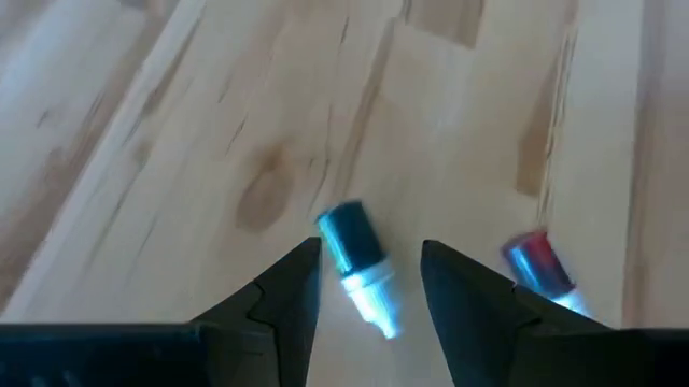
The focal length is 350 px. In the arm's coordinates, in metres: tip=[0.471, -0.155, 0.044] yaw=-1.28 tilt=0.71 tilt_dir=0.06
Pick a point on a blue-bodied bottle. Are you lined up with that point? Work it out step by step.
Blue-bodied bottle: at (355, 242)
Spot straight below the gripper: (367, 264)
Offset right in the picture ≈ -0.004 m
Offset up in the picture ≈ 0.007 m
Picture right, in the arm's axes = (cos(yaw), sin(yaw)) = (cos(-1.28), sin(-1.28)) = (0.287, -0.958)
Picture up, in the arm's axes = (-sin(yaw), cos(yaw)) = (0.958, 0.287)
Move = offset right * picture right + offset up * picture up = -0.004 * (0.287, -0.958) + 0.007 * (0.958, 0.287) = (0.006, 0.006) m
Target = tip + move = (0.471, -0.155) + (0.006, 0.006) = (0.477, -0.149) m
Distance to move = sqrt(0.006^2 + 0.006^2) = 0.008 m
Lined up (within 0.02 m)? 0.008 < 0.02, so yes
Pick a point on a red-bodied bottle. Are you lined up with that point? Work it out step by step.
Red-bodied bottle: at (535, 261)
Spot straight below the gripper: (367, 264)
Offset right in the picture ≈ 0.066 m
Offset up in the picture ≈ 0.001 m
Picture right, in the arm's axes = (cos(yaw), sin(yaw)) = (cos(-1.28), sin(-1.28)) = (0.287, -0.958)
Picture up, in the arm's axes = (-sin(yaw), cos(yaw)) = (0.958, 0.287)
Move = offset right * picture right + offset up * picture up = 0.066 * (0.287, -0.958) + 0.001 * (0.958, 0.287) = (0.020, -0.063) m
Target = tip + move = (0.471, -0.155) + (0.020, -0.063) = (0.491, -0.218) m
Distance to move = sqrt(0.020^2 + (-0.063)^2) = 0.066 m
Lined up (within 0.02 m)? 0.066 >= 0.02, so no
